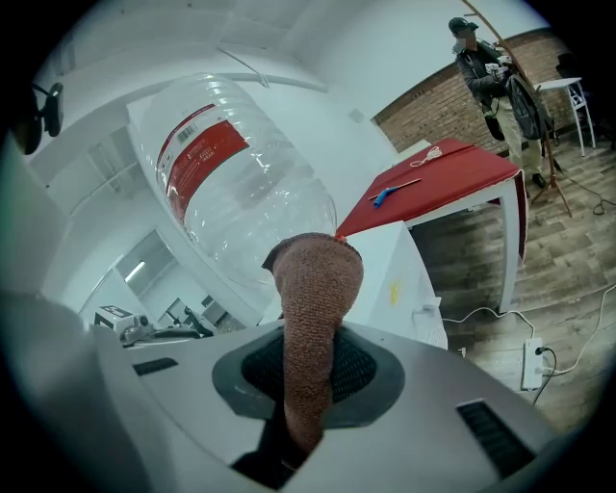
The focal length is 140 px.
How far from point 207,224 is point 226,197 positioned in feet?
0.15

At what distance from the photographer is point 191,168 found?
0.432 ft

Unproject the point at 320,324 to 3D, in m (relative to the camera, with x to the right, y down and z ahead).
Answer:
(0.004, 0.039, 0.070)

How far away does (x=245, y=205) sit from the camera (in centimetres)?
15.6

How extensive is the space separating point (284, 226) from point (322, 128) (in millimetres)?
1407

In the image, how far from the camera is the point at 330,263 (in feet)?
0.26

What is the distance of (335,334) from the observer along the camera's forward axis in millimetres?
79

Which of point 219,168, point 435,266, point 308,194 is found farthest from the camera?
point 435,266

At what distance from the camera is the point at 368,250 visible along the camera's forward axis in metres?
0.24

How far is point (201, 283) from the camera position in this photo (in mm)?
1818

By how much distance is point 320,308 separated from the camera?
0.07 metres

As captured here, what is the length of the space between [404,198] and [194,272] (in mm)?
2520

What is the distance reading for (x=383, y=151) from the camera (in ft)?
5.52

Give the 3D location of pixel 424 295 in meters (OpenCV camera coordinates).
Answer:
(0.241, 0.100, 0.259)

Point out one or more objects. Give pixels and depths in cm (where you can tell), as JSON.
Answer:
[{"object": "bottle", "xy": [236, 189], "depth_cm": 14.9}, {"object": "red table", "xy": [442, 183], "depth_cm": 40.5}, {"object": "cloth", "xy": [317, 298], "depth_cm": 7.1}, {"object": "person", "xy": [485, 72]}]

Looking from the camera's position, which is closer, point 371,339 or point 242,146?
point 371,339

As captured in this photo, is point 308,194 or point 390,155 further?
point 390,155

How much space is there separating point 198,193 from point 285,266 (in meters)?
0.15
